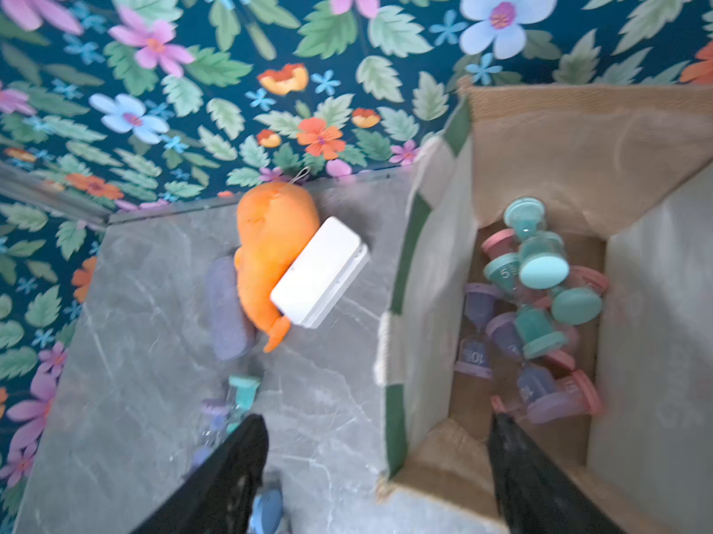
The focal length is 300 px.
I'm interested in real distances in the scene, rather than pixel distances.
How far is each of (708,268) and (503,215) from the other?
0.610 feet

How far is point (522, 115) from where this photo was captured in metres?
0.203

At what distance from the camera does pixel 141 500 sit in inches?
18.21

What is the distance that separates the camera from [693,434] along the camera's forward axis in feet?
0.632

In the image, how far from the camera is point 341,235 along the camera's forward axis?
0.416 metres

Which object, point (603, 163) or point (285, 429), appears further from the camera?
point (285, 429)

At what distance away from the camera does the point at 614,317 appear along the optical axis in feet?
0.999

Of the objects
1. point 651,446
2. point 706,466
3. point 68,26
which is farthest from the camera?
point 68,26

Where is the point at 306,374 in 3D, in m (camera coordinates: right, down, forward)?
(-0.070, 0.143, 0.434)

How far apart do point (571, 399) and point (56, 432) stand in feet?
2.656

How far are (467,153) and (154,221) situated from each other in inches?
25.86

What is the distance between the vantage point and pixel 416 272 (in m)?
0.214

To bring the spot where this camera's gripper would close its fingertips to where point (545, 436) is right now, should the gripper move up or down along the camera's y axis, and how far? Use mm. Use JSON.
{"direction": "down", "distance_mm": 121}

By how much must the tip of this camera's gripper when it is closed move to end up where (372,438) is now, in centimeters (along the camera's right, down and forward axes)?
(1.4, 15.3, 28.8)

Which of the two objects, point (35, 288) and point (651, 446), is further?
point (35, 288)

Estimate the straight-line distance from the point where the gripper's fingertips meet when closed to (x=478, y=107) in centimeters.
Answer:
20.0

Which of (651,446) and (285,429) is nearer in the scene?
(651,446)

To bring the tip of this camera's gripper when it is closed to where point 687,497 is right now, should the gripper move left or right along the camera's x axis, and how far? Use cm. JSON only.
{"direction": "right", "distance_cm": 20.5}

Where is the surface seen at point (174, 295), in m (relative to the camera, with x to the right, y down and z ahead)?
(-0.334, 0.048, 0.560)

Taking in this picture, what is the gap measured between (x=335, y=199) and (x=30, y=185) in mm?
603

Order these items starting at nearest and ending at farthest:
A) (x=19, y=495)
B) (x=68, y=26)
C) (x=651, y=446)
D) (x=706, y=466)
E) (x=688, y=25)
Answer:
(x=706, y=466)
(x=651, y=446)
(x=688, y=25)
(x=68, y=26)
(x=19, y=495)

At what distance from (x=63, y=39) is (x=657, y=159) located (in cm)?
56.6

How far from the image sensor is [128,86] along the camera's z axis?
1.220ft

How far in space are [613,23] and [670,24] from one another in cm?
5.7

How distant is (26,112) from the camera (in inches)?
16.54

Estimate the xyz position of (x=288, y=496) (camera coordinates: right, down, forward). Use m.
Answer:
(-0.088, 0.278, 0.396)

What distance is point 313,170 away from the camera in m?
0.505
